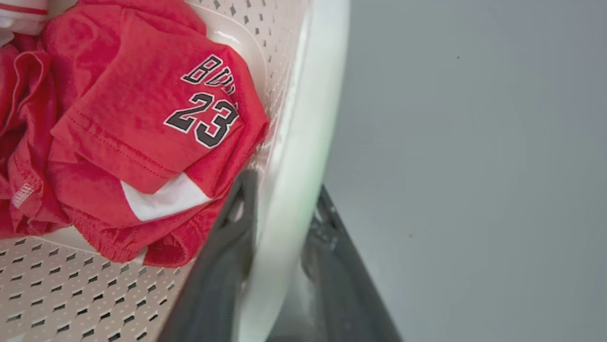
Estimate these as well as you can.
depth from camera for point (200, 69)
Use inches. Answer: 8.1 in
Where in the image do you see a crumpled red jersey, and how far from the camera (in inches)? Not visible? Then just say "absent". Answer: (145, 93), 7.5 in
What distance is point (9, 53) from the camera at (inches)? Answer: 7.3 in
